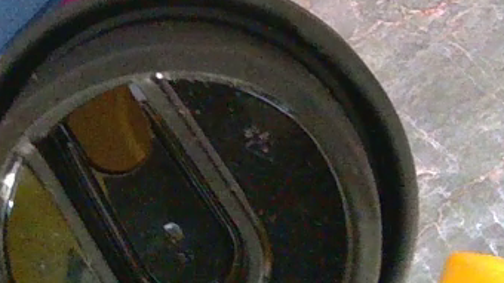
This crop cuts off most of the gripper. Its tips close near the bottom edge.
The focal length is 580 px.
Only counting the approach direction, the black lid located at (181, 193) is forward of the fingertip plane by 1.0 cm.
The gripper-frame vertical offset from the gripper line to the black lid located at (181, 193) comes out to 1.0 cm up.
